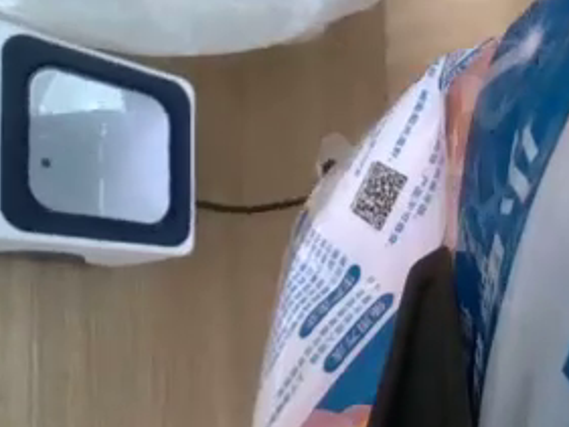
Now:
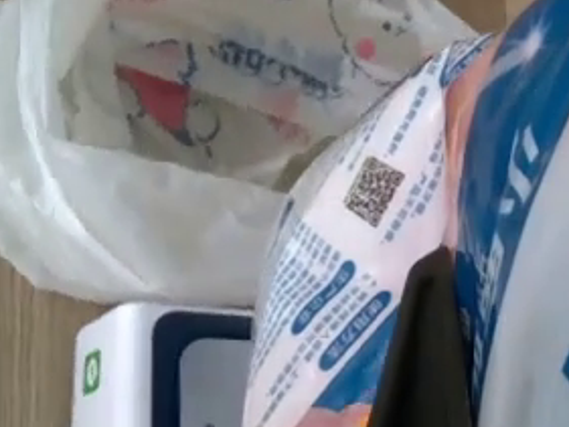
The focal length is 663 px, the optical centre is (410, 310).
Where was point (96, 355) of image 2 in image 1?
out of view
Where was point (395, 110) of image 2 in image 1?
moved
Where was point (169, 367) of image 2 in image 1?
[18, 89]
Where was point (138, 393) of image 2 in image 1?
out of view
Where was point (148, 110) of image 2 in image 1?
out of view
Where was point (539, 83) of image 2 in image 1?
on the gripper
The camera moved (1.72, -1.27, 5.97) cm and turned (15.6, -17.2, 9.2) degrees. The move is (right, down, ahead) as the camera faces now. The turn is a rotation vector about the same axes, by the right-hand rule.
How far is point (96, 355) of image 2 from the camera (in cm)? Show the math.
Same point in image 1: out of view, so can't triangulate
Depth by eye ≈ 28.0 cm
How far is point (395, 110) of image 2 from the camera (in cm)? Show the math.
Same point in image 1: it moved, so can't triangulate
Depth by eye ≈ 13.1 cm
